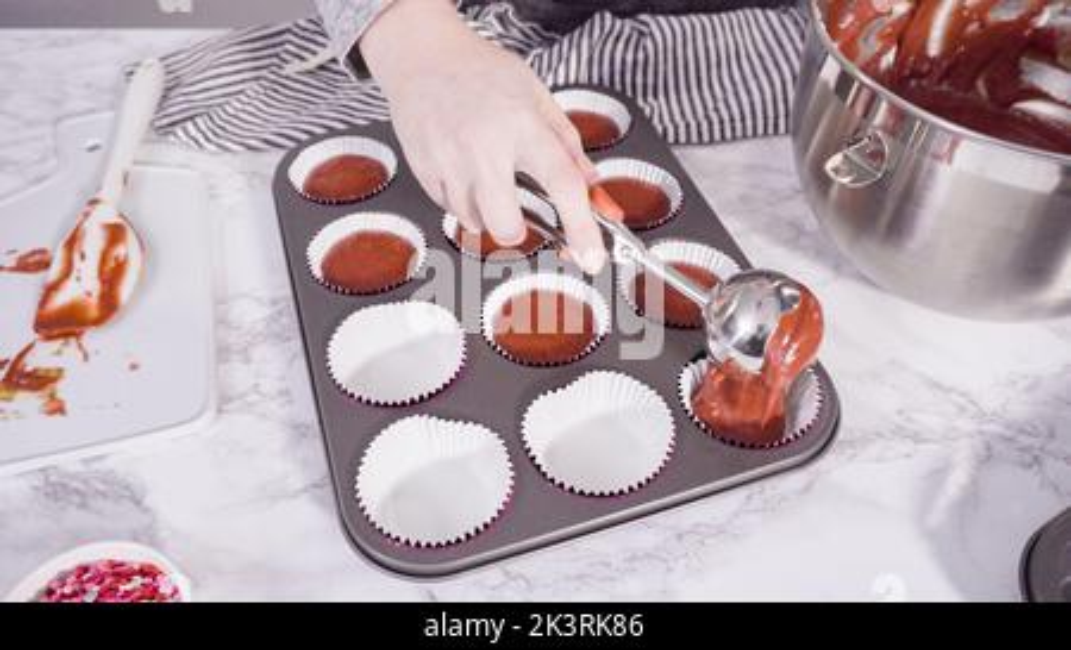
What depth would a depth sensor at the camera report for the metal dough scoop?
Depth: 25.2 in.
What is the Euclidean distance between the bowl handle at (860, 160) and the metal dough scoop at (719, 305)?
Somewhere around 3.5 in.
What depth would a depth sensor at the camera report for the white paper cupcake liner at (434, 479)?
It's about 25.7 in away.
